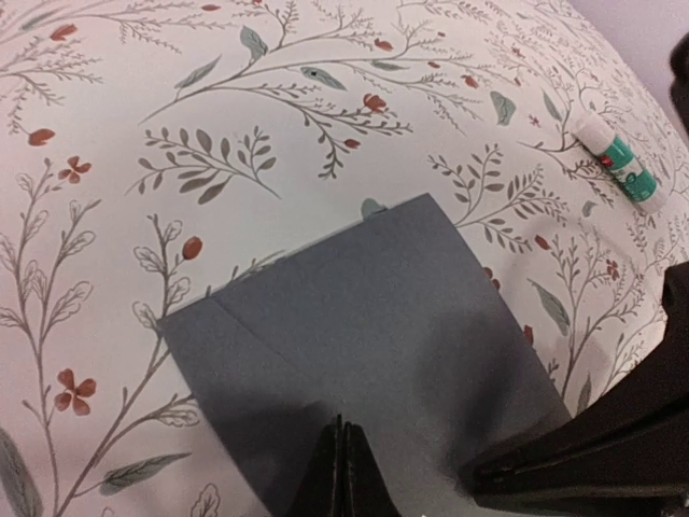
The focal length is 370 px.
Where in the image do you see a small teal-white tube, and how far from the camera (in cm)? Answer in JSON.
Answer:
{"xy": [616, 159], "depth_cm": 19.6}

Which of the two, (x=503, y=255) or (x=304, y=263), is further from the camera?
(x=503, y=255)

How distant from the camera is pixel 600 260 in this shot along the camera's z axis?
0.553ft

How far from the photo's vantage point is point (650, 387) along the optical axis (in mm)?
66

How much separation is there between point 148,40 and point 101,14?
0.043m

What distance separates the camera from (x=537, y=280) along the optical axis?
146 millimetres

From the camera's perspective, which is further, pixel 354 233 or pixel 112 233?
pixel 354 233

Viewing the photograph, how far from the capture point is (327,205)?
129mm

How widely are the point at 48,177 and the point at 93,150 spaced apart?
0.019 m

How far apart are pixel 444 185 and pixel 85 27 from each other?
194 millimetres

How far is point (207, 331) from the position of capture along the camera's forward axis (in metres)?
0.100

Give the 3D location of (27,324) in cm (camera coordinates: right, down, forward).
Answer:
(-9.5, 2.2, 8.2)

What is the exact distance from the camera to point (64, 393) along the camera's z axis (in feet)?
0.260

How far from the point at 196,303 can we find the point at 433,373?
0.078 meters

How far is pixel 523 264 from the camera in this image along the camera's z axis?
0.483ft

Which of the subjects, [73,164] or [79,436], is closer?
[79,436]

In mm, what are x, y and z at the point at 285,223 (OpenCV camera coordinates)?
(-18, -10, 121)

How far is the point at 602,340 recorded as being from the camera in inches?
5.77
